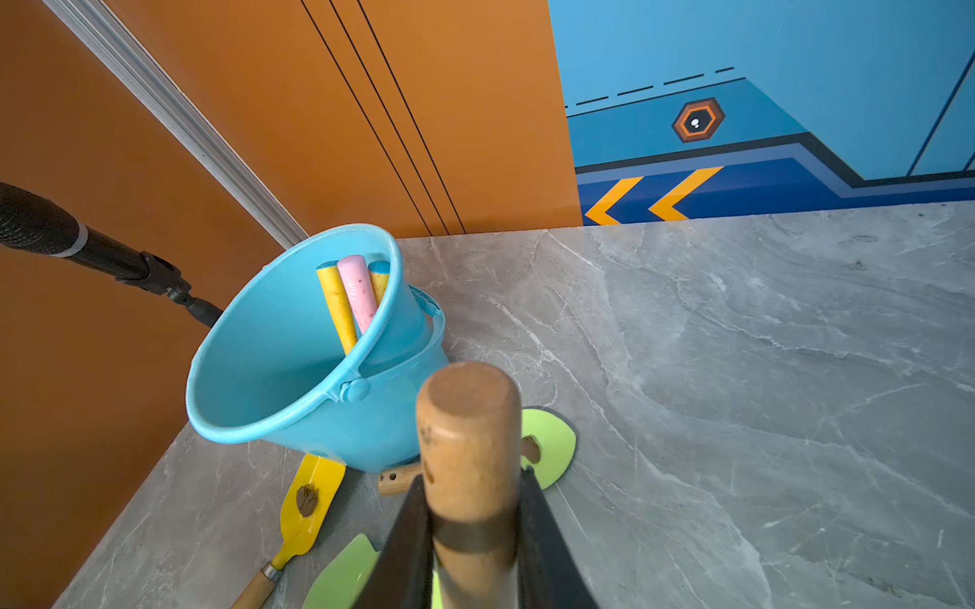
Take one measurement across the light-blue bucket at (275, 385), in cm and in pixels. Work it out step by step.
Actual size ~ 20.2 cm
Edge pixels: (302, 450), (346, 226)
Size in pixels = sqrt((346 - 302)**2 + (450 - 226)**2) = 228 px
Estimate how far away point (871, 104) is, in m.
0.314
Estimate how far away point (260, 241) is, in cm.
70.6
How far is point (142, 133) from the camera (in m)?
0.541
